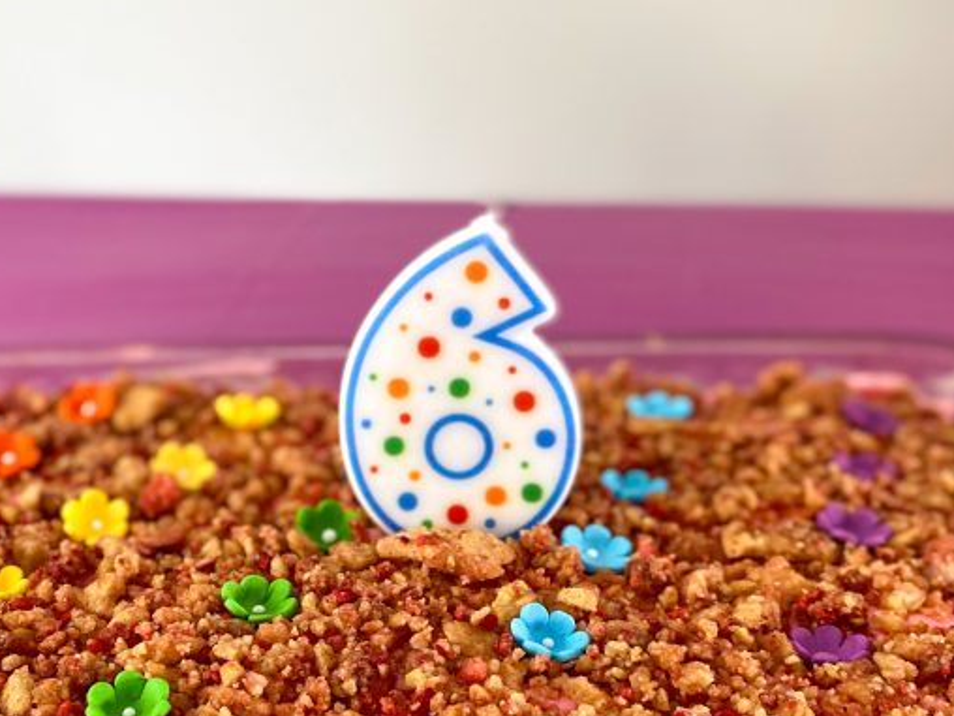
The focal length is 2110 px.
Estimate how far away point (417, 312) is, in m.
0.460
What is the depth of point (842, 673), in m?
0.432
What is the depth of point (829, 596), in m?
0.453
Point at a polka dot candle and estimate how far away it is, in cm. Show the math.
Position in the image: (459, 393)
Edge pixels: (453, 527), (477, 220)
Size in the image = √((477 − 453)² + (527 − 220)²) = 308 px
Real size ≈ 6.8 cm
Depth = focal length × real size ÷ size in the image = 2110 × 6.8 ÷ 308 = 46.6 cm
